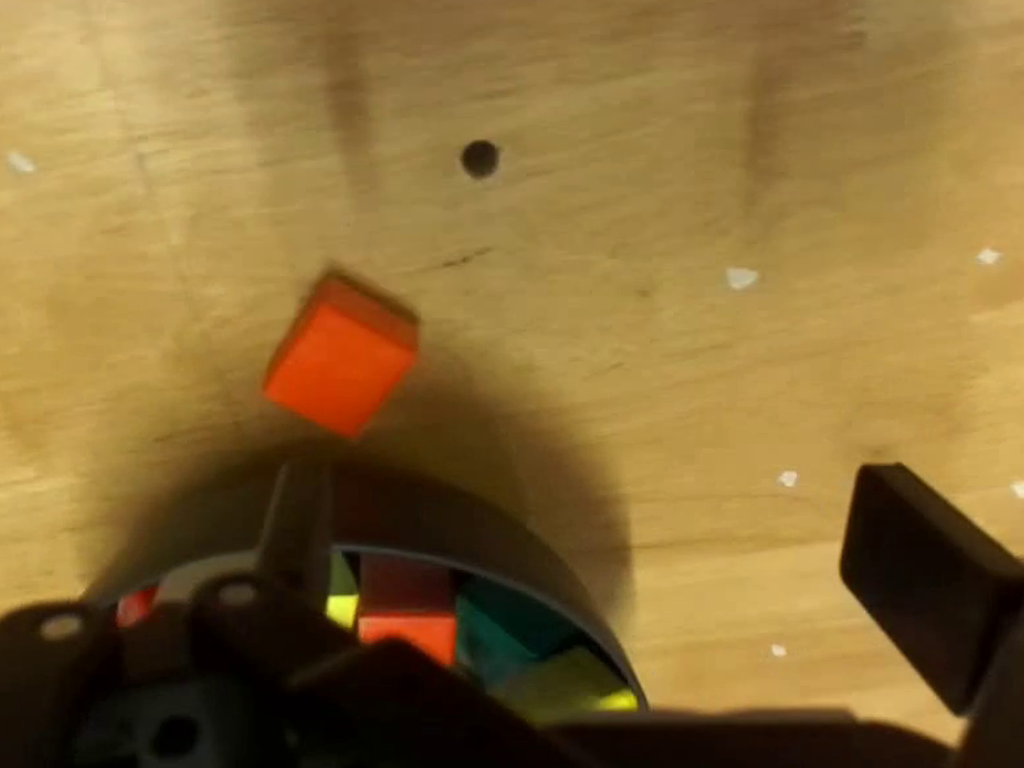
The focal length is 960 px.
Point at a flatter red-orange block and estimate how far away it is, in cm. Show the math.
Location: (343, 361)
Opposite edges: (309, 419), (377, 300)
Size in pixels = sqrt((377 - 309)**2 + (419 - 300)**2) = 137 px
True size ~ 3.6 cm
Distance from the camera = focal length * true size / size in pixels = 960 * 3.6 / 137 = 25.2 cm
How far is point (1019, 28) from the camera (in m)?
0.216
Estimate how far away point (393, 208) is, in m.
0.239
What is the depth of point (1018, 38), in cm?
21.8
